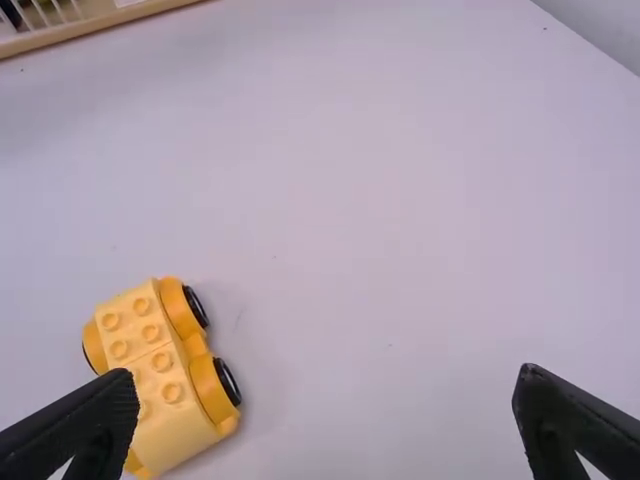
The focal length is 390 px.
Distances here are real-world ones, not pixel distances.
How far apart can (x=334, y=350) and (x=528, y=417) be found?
0.474 feet

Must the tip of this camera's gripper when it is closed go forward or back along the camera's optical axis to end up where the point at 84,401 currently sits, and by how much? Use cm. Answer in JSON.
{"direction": "back", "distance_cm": 1.9}

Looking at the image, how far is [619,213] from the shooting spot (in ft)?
0.87

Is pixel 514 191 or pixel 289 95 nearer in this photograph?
pixel 514 191

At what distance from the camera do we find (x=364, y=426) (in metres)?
0.20

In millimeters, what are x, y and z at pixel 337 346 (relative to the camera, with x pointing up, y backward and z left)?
(-59, -227, -9)

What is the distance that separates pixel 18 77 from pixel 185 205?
0.23 meters

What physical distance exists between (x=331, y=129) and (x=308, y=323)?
159 mm

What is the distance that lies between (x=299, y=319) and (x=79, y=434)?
0.17 m

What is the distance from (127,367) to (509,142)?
11.65 inches

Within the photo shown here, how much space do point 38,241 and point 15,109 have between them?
0.15 metres

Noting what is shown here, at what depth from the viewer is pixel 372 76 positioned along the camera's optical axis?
34.1 centimetres

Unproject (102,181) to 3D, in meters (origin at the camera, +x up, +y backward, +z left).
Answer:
(0.048, -0.293, 0.165)

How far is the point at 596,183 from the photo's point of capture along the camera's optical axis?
27.8 cm

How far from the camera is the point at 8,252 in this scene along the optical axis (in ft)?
0.87

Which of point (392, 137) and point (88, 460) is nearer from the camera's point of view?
point (88, 460)

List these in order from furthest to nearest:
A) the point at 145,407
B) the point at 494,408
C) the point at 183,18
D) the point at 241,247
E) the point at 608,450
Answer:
the point at 183,18 → the point at 241,247 → the point at 494,408 → the point at 145,407 → the point at 608,450

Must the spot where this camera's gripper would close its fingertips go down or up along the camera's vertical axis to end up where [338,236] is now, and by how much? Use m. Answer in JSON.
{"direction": "up", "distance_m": 0.040}

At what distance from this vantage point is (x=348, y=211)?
0.27 m

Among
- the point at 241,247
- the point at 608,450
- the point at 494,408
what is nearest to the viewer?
the point at 608,450

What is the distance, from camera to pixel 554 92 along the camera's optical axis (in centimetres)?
32.5

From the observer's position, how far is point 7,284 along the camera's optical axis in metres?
0.25

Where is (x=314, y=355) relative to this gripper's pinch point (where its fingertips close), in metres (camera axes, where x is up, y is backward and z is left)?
(-0.029, -0.130, 0.005)

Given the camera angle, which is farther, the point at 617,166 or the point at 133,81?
the point at 133,81

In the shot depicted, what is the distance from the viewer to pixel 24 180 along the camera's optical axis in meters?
0.30

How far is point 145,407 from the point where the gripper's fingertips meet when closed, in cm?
12.1

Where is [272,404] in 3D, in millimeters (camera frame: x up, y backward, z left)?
(-87, -212, 26)
